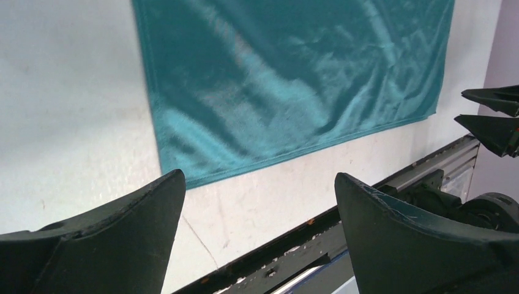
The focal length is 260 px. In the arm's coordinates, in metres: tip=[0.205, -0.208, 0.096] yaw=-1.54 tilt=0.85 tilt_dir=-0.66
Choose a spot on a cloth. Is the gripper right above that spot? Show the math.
Cloth: at (283, 76)
Spot straight below the gripper: (196, 147)
Gap right in the picture ≈ 0.092 m
Gap up in the picture ≈ 0.056 m
Picture right, in the arm's axes = (cos(yaw), sin(yaw)) = (cos(-1.54), sin(-1.54)) = (0.031, -1.000)
Picture up, in the arm's axes = (-sin(yaw), cos(yaw)) = (1.000, 0.031)
Move = gap right × picture right + gap up × picture up = 0.092 × (0.031, -1.000) + 0.056 × (1.000, 0.031) = (0.059, -0.090) m
New position = tip + move = (0.205, -0.208) + (0.059, -0.090) = (0.264, -0.298) m
Distance to move = √(0.059² + (-0.090)²) = 0.108 m
Lined up (within 0.02 m)? 0.108 ≥ 0.02, so no
